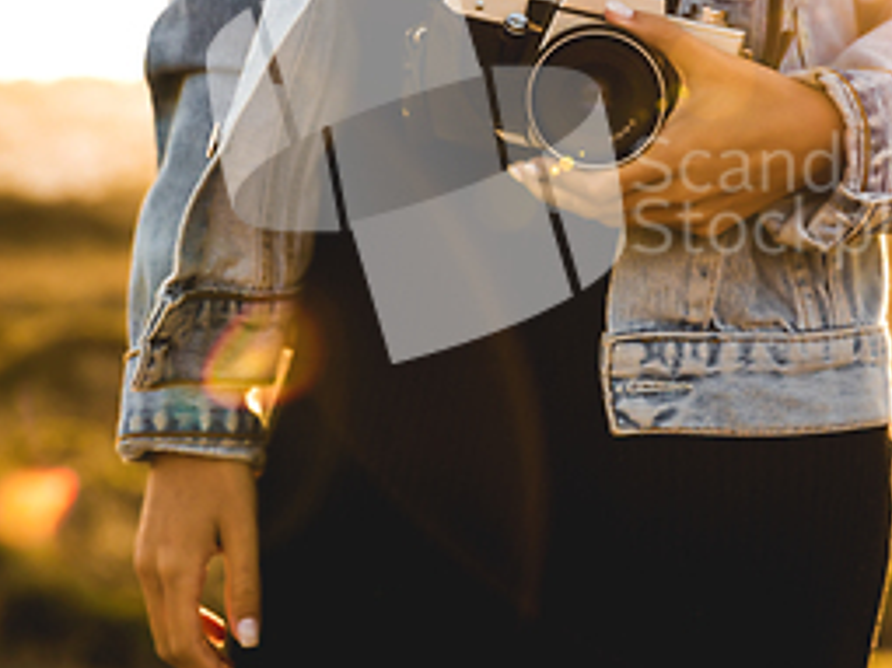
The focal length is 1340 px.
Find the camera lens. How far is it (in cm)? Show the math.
Position in the image: (599, 92)
Opposite edges: (529, 117), (673, 75)
Size in the image = sqrt((673 - 529)**2 + (117 - 75)**2) = 150 px
True size ~ 6.6 cm
Depth = focal length * true size / size in the image = 1340 * 6.6 / 150 = 59.0 cm
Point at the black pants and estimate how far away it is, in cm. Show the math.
Position in the image: (543, 547)
Opposite edges: (264, 512), (879, 589)
Size in the image = sqrt((879 - 264)**2 + (589 - 512)**2) = 620 px
True size ~ 28.2 cm
Depth = focal length * true size / size in the image = 1340 * 28.2 / 620 = 60.9 cm
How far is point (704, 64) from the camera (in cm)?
57.8
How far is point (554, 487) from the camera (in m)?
0.612
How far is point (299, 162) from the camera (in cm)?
64.7
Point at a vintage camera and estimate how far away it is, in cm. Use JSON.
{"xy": [575, 54], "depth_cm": 59.4}
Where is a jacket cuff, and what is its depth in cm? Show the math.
Position in the image: (208, 375)
Opposite edges: (127, 459), (285, 295)
Size in the image = sqrt((285 - 127)**2 + (459 - 295)**2) = 228 px
True size ~ 10.6 cm
Depth = focal length * true size / size in the image = 1340 * 10.6 / 228 = 62.3 cm
